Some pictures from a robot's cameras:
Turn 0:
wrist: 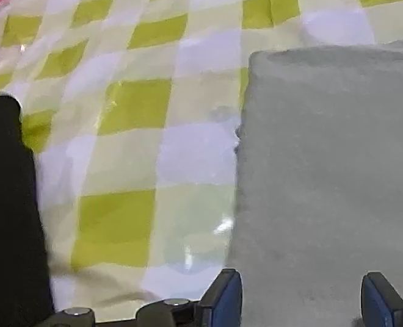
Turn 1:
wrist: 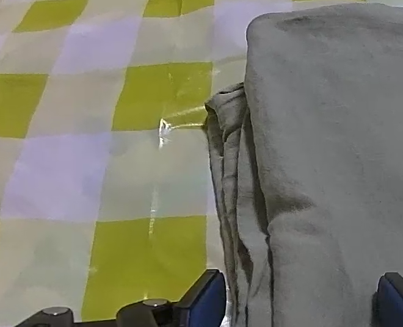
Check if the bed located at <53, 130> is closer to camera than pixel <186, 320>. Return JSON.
{"answer": false}
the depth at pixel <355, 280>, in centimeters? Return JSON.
{"answer_cm": 13.8}
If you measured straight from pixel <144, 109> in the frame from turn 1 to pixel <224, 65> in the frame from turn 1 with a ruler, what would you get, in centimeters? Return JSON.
{"answer_cm": 5.6}
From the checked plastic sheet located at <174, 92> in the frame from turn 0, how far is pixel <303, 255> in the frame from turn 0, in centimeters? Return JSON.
{"answer_cm": 20.3}
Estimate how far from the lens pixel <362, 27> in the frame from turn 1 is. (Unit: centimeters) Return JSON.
{"answer_cm": 20.6}
